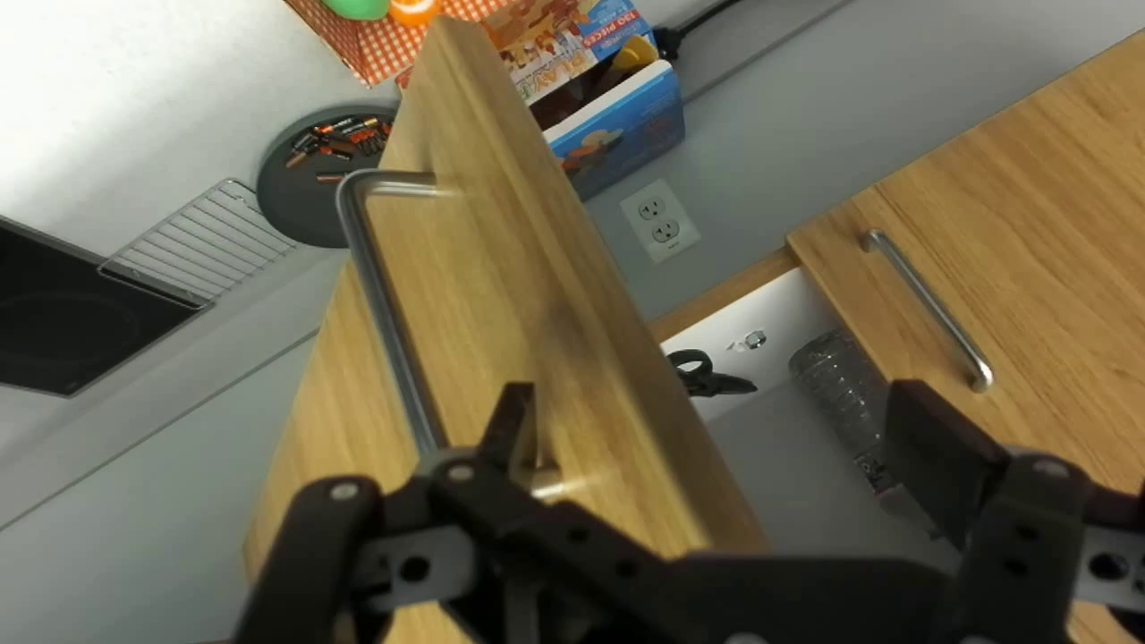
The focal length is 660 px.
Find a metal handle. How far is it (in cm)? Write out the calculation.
Position in the image: (877, 242)
Edges: (868, 230), (989, 386)
Apparent size = sqrt((989 - 868)^2 + (386 - 230)^2) = 197 px
Real size: about 10.5 cm
Distance from the camera = focal length * real size / apparent size = 660 * 10.5 / 197 = 35.2 cm
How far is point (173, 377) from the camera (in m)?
1.093
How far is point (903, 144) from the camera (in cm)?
79.2
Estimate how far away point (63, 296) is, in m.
0.871
